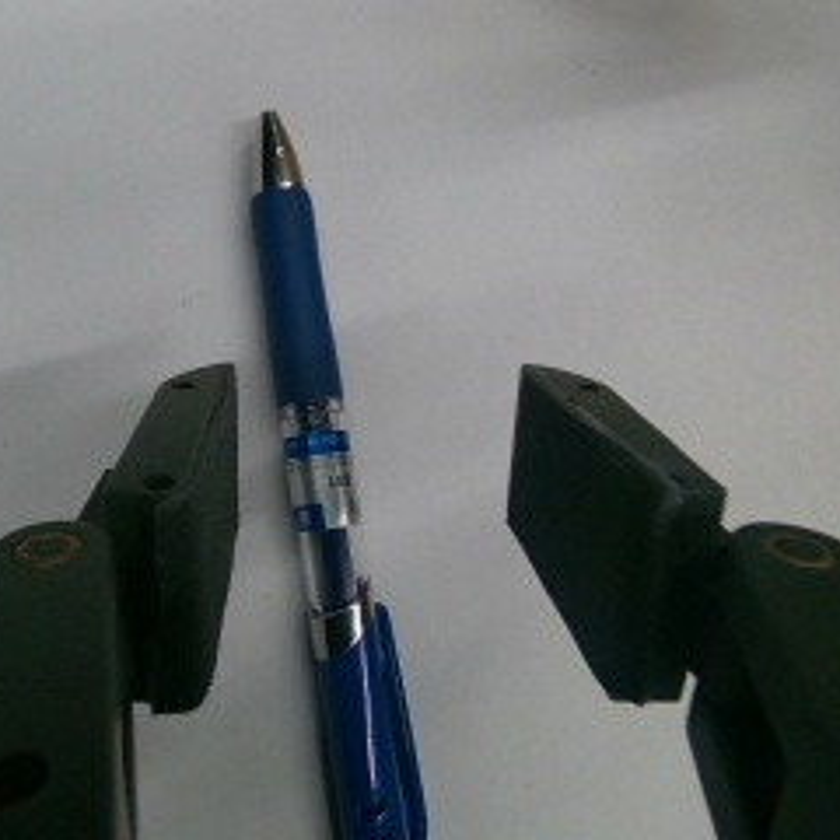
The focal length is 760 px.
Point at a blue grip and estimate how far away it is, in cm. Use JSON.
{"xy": [302, 344], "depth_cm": 13.3}
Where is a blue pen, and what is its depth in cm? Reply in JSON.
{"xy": [358, 677], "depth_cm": 12.9}
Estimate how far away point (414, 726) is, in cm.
14.1
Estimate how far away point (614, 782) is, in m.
0.15
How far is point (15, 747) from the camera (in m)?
0.05
